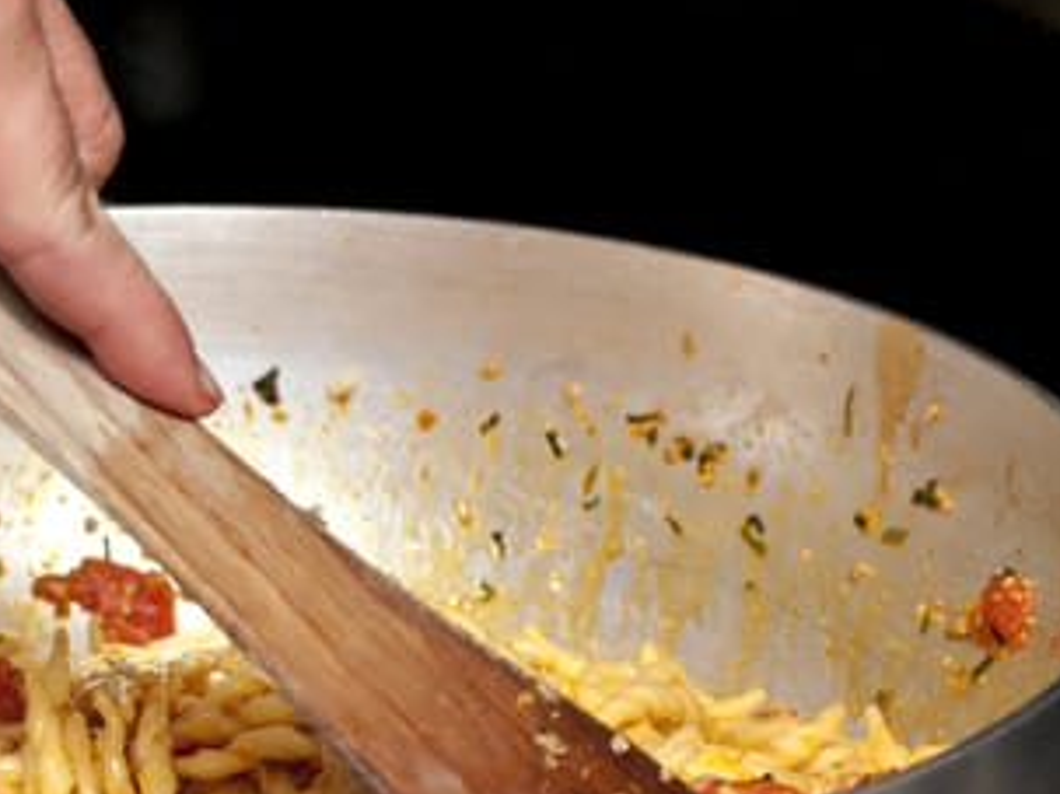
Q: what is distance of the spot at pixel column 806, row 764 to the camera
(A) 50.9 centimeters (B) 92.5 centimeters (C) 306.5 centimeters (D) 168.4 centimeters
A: (B) 92.5 centimeters
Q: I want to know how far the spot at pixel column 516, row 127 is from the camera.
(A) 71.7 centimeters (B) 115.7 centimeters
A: (B) 115.7 centimeters
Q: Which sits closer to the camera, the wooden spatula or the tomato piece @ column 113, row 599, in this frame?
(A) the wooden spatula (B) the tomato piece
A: (A) the wooden spatula
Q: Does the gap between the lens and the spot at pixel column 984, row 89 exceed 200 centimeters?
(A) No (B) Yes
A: (A) No
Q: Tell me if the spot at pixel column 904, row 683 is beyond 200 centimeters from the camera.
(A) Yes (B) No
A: (B) No
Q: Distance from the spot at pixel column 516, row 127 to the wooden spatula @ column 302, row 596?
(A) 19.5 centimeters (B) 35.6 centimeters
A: (B) 35.6 centimeters
